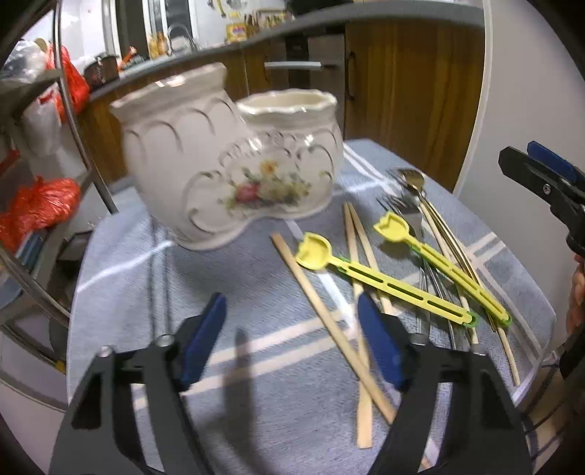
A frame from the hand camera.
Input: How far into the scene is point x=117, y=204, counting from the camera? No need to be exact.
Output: 20 centimetres
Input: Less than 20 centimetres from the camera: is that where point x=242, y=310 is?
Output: yes
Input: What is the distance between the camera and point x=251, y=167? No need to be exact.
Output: 12 centimetres
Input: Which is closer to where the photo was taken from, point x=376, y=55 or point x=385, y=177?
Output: point x=385, y=177
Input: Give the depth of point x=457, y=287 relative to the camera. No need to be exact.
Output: 11 centimetres
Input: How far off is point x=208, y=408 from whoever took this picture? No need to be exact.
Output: 8 centimetres
